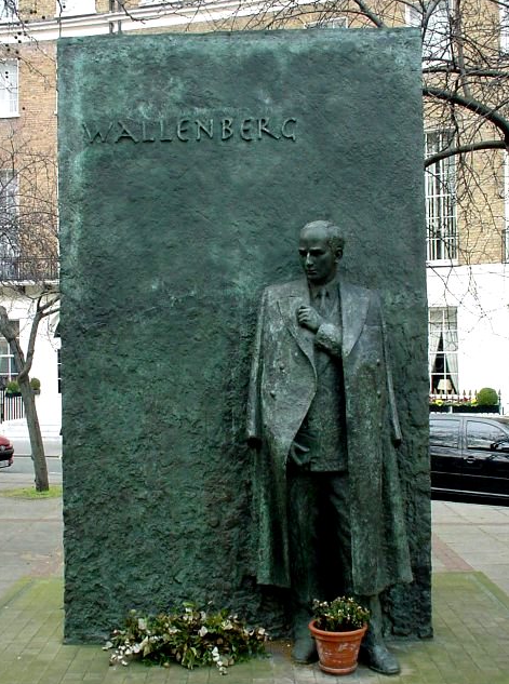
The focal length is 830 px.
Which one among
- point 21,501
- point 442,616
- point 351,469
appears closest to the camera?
point 351,469

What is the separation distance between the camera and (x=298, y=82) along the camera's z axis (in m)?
5.66

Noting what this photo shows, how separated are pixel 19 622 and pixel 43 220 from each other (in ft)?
36.6

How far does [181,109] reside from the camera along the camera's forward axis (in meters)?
5.70

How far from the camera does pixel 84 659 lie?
17.1 ft

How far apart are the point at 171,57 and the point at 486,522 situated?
8531 millimetres

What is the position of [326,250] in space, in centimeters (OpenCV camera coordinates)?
(44, -56, 512)

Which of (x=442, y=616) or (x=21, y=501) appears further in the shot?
(x=21, y=501)

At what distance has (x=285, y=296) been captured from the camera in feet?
17.4

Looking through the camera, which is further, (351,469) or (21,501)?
(21,501)

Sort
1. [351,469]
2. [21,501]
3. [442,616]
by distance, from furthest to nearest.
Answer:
[21,501] → [442,616] → [351,469]

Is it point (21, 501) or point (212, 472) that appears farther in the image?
point (21, 501)

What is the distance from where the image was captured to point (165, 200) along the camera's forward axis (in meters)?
5.68

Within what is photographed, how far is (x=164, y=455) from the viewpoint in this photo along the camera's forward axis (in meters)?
5.62

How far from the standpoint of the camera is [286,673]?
4943 millimetres

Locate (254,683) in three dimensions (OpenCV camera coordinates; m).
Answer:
(0.00, 1.97, 4.80)

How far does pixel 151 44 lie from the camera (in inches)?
225

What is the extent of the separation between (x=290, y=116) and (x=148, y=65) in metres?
1.03

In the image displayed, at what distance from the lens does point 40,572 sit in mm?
7875

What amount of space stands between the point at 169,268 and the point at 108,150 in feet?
3.00

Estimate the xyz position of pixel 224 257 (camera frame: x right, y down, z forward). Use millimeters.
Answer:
(-206, -573, 5660)

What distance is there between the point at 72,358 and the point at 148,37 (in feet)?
7.38

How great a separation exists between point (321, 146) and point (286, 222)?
567mm
